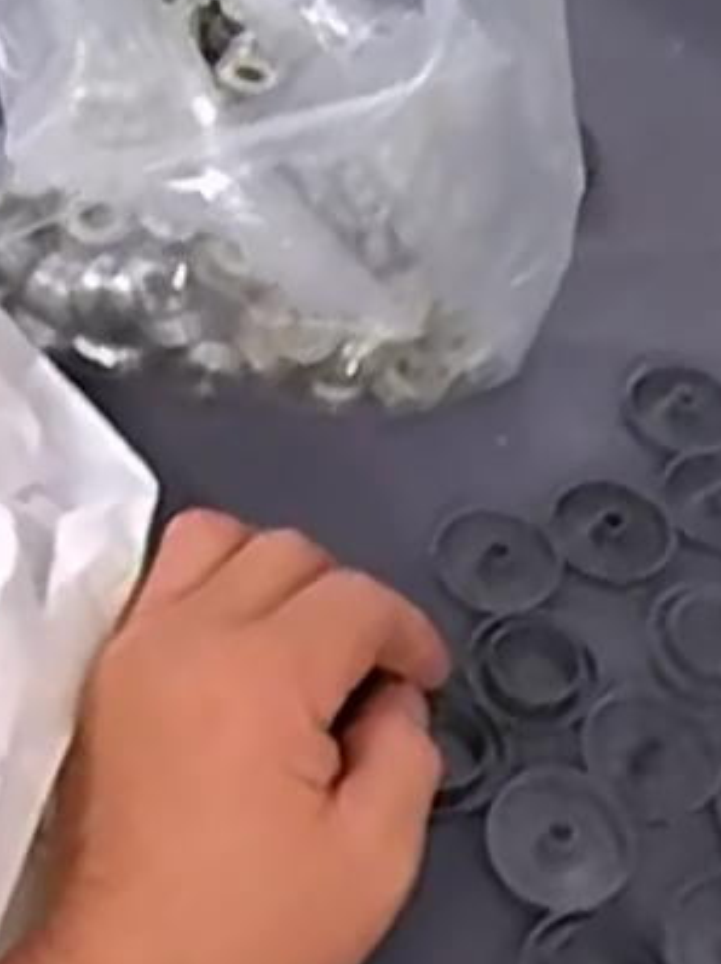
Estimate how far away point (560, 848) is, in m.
0.40
